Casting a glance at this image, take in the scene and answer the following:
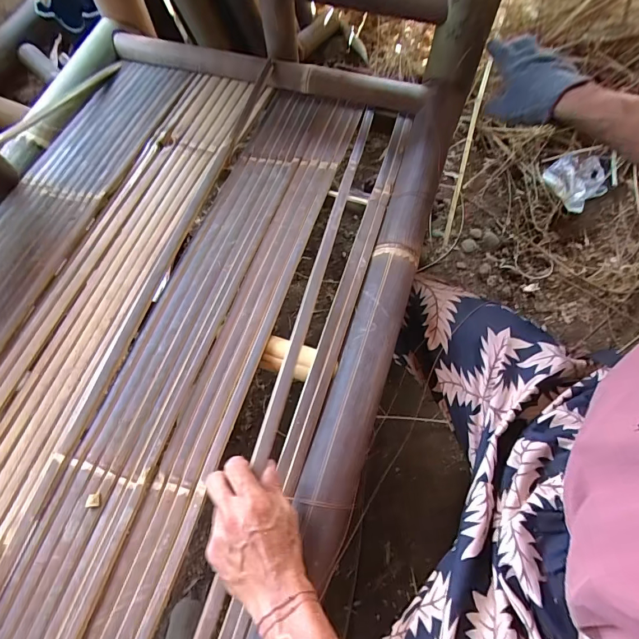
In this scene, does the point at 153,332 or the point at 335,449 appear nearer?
the point at 335,449

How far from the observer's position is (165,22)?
3.428 feet

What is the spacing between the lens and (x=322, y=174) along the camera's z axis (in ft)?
2.021

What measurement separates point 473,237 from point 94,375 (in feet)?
2.631

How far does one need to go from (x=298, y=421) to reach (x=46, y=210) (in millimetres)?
480

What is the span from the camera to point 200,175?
60.9 centimetres

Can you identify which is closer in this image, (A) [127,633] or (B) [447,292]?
(A) [127,633]

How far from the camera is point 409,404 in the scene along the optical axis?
0.787 metres

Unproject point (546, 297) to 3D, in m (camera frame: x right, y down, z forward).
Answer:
(0.489, -0.048, 0.873)

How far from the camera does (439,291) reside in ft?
1.994

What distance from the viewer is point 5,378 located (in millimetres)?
493

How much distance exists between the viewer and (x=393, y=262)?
0.544m

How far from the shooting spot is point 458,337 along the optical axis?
0.567 m

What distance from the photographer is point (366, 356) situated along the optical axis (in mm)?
502

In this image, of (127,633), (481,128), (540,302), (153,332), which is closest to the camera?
(127,633)

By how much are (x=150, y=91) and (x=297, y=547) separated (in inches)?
28.86

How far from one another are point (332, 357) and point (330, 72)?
48.8 cm

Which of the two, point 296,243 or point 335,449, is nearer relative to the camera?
point 335,449

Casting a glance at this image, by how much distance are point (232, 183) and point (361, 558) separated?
672 mm

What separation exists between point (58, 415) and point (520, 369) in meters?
0.574

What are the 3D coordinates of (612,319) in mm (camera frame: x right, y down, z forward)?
(616, -1, 849)

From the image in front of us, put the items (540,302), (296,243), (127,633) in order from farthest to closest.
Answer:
(540,302), (296,243), (127,633)

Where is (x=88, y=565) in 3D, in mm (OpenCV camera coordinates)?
(-245, 261, 429)
